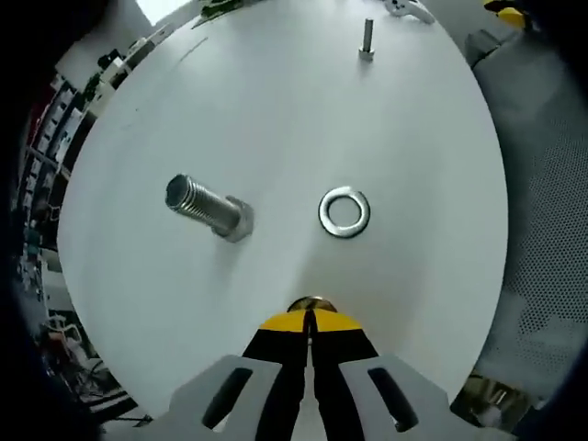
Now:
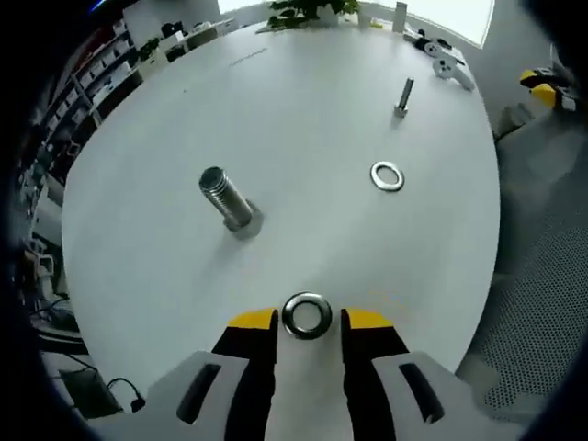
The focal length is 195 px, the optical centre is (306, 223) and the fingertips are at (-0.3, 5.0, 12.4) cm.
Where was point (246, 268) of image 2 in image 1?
[248, 273]
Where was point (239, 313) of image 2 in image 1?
[269, 316]
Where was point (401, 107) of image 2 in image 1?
[366, 51]
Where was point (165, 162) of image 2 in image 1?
[138, 187]
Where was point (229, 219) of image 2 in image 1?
[214, 226]
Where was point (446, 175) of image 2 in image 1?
[432, 110]
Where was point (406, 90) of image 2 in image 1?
[367, 32]
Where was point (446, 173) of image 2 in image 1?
[431, 108]
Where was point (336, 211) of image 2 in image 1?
[327, 181]
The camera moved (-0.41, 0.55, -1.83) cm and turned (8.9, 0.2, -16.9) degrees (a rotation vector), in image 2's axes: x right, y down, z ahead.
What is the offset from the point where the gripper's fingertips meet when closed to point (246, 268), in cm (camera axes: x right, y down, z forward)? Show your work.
Same point in image 1: (248, 273)
Lens distortion: too large to triangulate
Estimated depth ≈ 14.7 cm
Right of the camera ≈ -4.8 cm
Down from the camera ≈ 3.6 cm
Offset = (right, down, depth) − fingertips = (-4.8, 3.6, 14.7) − (-0.3, 5.0, 12.4) = (-4.5, -1.4, 2.3) cm
Is that point where the fingertips would close? no
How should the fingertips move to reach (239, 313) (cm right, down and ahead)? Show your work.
Same point in image 1: (269, 316)
Lens distortion: too large to triangulate
Estimated depth ≈ 13.4 cm
Right of the camera ≈ -5.3 cm
Down from the camera ≈ 7.0 cm
Offset = (right, down, depth) − fingertips = (-5.3, 7.0, 13.4) − (-0.3, 5.0, 12.4) = (-5.0, 2.0, 1.0) cm
Is that point where the fingertips would close? no
